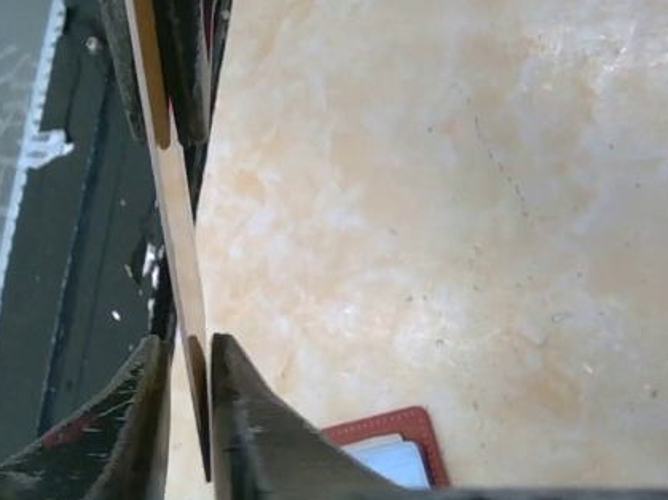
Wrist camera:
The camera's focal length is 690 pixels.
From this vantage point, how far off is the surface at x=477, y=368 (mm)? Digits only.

290

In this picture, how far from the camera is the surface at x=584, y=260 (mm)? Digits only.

283

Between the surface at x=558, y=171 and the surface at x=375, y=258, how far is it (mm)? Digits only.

82

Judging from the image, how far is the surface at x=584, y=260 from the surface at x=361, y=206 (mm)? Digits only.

95

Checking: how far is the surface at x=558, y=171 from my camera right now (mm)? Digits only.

294

